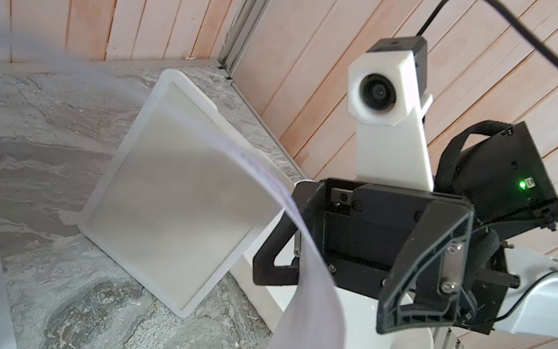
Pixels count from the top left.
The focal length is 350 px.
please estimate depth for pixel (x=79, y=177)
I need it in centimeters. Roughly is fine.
47 centimeters
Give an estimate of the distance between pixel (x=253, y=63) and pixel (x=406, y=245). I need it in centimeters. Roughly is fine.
71 centimeters
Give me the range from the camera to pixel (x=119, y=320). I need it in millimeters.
387 millimeters
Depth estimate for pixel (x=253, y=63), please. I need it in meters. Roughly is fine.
0.81 meters
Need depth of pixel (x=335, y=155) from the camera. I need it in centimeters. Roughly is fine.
76 centimeters
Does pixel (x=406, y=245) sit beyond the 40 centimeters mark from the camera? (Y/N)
N
